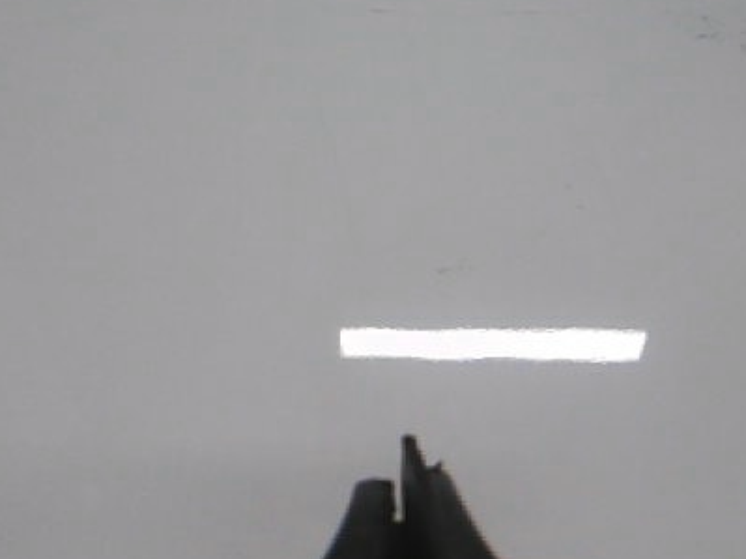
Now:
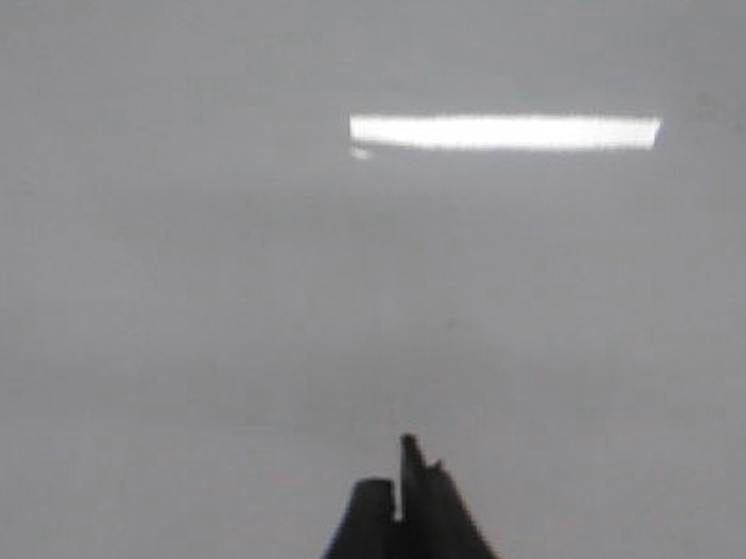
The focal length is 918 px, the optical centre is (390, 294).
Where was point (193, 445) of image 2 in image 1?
[138, 413]
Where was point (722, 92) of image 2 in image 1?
[723, 13]
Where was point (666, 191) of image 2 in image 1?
[672, 115]
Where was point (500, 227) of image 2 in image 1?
[492, 156]
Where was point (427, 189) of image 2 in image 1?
[412, 117]
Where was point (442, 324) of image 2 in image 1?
[430, 265]
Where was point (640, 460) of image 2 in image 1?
[665, 423]
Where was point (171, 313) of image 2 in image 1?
[122, 256]
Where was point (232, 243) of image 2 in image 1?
[196, 178]
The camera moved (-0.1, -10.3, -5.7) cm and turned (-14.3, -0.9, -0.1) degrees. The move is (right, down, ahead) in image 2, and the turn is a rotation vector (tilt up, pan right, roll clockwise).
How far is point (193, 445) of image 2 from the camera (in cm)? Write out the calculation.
Same point in image 1: (138, 413)
Lens distortion: small
With the camera's turn undone = (138, 413) rotated by (14.3, 0.9, 0.1) degrees = (154, 182)
Disparity in y = 182 − 445 = -263 px
Pixels from centre = 182 − 294 = -112 px
Depth = (focal length × move down − pixels from centre × move ahead) / disparity = (918 × (-10.3) − (-112) × (-5.7)) / (-263) = (-9455.4 − 638.4) / (-263) = -10093.8 / (-263) = 38.4 cm
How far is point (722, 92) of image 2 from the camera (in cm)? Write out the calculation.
Same point in image 1: (723, 13)
Lens distortion: small
With the camera's turn undone = (723, 13) rotated by (14.3, 0.9, 0.1) degrees = (781, -267)
Disparity in y = -267 − 92 = -359 px
Pixels from centre = -267 − 294 = -561 px
Depth = (focal length × move down − pixels from centre × move ahead) / disparity = (918 × (-10.3) − (-561) × (-5.7)) / (-359) = (-9455.4 − 3197.7) / (-359) = -12653.1 / (-359) = 35.2 cm
